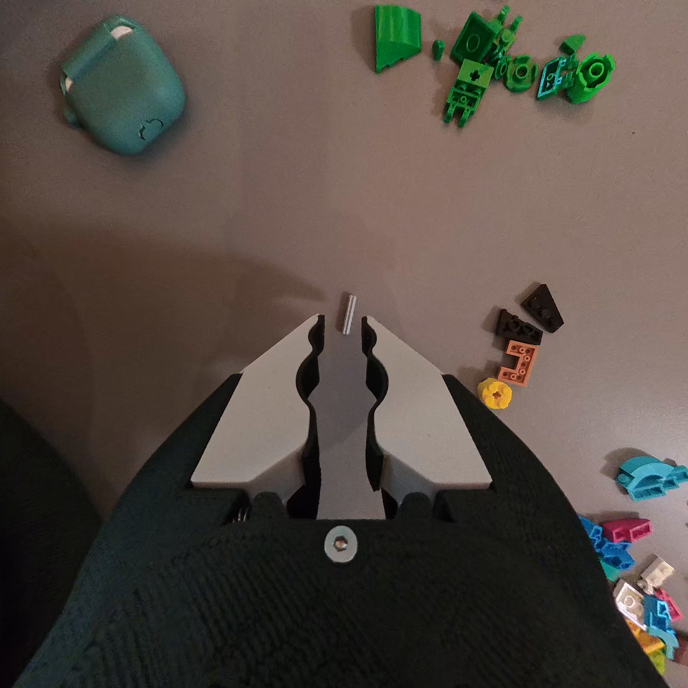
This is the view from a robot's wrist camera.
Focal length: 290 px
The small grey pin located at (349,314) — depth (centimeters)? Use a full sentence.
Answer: Measured from the camera, the small grey pin located at (349,314) is 17.2 centimeters away.
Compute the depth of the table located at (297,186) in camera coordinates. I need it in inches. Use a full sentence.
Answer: The table located at (297,186) lies at roughly 6.6 inches from the camera.
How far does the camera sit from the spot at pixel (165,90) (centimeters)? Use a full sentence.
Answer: The spot at pixel (165,90) appears at a camera distance of 15.0 centimeters.
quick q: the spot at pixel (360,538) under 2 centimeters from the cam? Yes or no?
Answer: no
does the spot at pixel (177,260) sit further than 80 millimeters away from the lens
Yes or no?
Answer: yes
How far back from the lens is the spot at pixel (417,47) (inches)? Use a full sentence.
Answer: Looking through the camera, the spot at pixel (417,47) is about 5.9 inches away.
